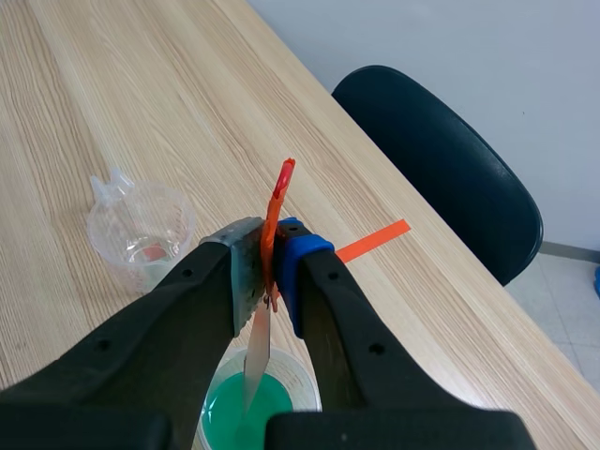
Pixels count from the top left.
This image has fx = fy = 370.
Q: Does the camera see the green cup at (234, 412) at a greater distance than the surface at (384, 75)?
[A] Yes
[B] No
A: B
